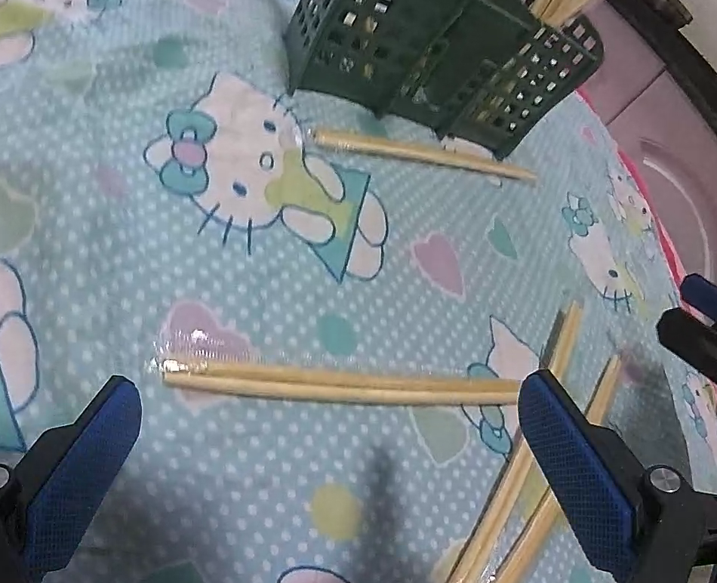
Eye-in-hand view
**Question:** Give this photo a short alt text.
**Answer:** Wooden chopsticks scattered on a cartoon cat cloth beside a dark green holder, seen from a gripper's camera.

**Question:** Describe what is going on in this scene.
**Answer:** A gripper with two fingers is held over a surface covered by a pale blue, white-dotted cloth printed with cartoon cats and hearts. Several pairs of light wooden chopsticks lie on the cloth, and a dark green slotted holder stands at the top with more sticks in it.

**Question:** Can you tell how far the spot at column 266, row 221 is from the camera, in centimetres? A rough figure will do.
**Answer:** 19 centimetres

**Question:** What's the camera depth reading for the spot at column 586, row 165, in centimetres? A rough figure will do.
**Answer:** 41 centimetres

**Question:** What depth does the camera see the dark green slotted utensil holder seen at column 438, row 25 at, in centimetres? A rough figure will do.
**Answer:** 22 centimetres

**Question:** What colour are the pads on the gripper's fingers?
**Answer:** Dark blue

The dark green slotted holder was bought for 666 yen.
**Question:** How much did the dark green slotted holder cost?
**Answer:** The dark green slotted holder cost 666 yen.

